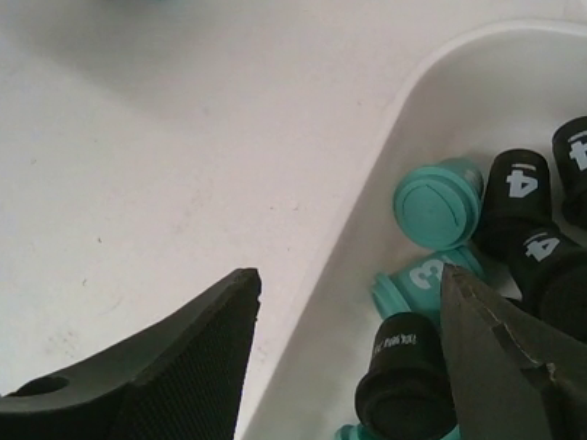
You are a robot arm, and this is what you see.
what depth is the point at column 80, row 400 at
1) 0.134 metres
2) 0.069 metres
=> 2)
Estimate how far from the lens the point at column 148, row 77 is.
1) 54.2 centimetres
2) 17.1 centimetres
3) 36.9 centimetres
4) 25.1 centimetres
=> 3)
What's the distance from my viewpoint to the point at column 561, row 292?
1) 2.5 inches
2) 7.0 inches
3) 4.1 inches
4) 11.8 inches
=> 2)
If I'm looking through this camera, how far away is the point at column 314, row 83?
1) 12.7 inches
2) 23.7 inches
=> 1)
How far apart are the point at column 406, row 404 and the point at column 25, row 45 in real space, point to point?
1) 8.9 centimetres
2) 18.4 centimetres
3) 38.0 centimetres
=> 3)
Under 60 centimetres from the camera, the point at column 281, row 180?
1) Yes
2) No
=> 1)
